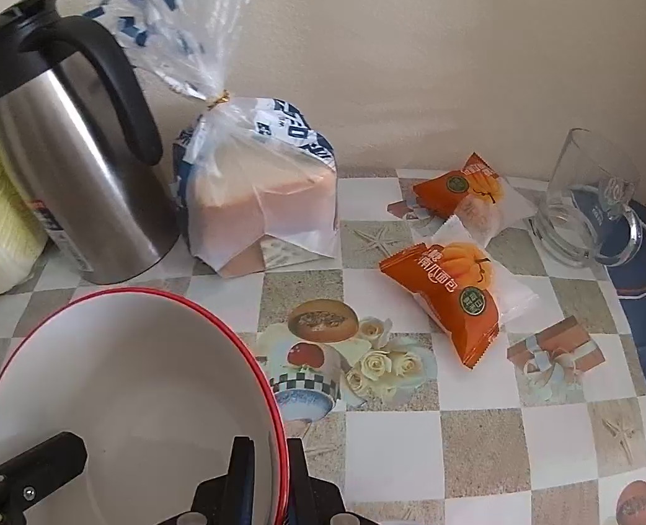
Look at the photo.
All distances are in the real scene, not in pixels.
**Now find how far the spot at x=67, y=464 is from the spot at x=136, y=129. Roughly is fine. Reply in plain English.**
The real-world distance between the spot at x=136, y=129 and the spot at x=67, y=464 is approximately 0.21m.

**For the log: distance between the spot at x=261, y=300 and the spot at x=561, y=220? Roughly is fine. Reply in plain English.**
Taking depth into account, the spot at x=261, y=300 and the spot at x=561, y=220 are 0.31m apart.

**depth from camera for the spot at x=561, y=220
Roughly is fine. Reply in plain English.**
Along the camera's viewing axis, the spot at x=561, y=220 is 0.34m out.

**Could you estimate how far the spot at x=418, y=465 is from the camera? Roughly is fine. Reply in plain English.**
Looking through the camera, the spot at x=418, y=465 is about 0.21m away.

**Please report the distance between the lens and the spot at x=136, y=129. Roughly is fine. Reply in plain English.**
The depth of the spot at x=136, y=129 is 0.22m.

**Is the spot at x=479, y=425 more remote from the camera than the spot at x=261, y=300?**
no

